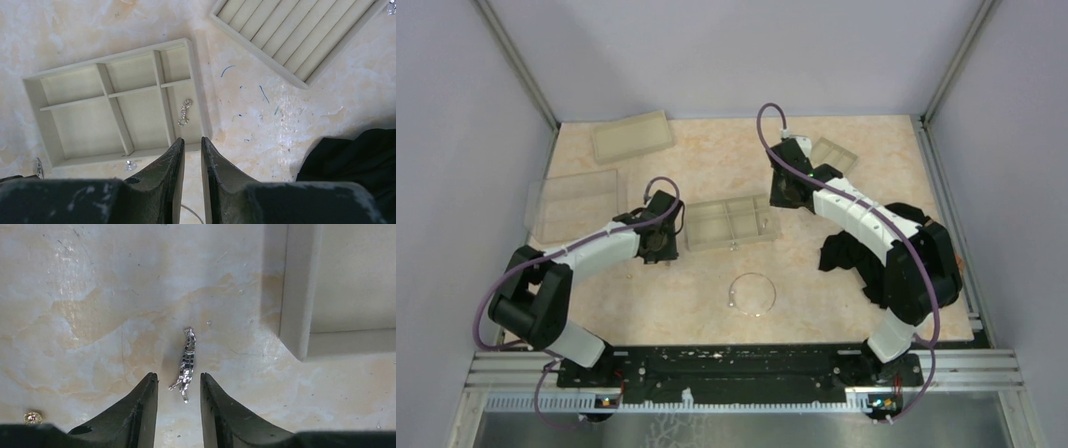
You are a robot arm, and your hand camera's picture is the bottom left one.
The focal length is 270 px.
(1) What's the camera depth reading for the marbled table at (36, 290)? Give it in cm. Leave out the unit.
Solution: 14
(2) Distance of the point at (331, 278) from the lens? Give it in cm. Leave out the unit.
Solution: 15
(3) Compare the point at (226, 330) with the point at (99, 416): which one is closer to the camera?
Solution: point at (99, 416)
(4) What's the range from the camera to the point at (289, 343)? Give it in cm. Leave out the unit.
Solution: 14
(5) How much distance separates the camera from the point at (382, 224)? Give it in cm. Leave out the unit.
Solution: 14
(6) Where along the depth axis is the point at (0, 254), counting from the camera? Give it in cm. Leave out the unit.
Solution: 13
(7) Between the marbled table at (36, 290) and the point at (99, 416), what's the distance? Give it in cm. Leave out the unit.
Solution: 9
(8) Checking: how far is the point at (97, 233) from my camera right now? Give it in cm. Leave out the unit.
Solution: 13
